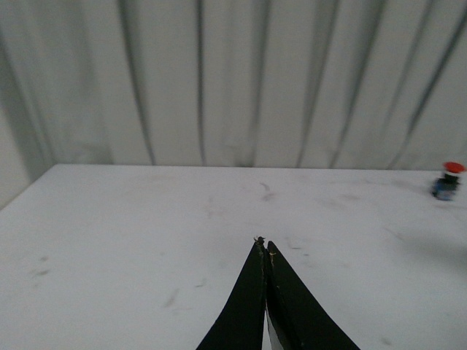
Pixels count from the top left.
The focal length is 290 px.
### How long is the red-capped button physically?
0.082m

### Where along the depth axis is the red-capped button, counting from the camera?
0.582m

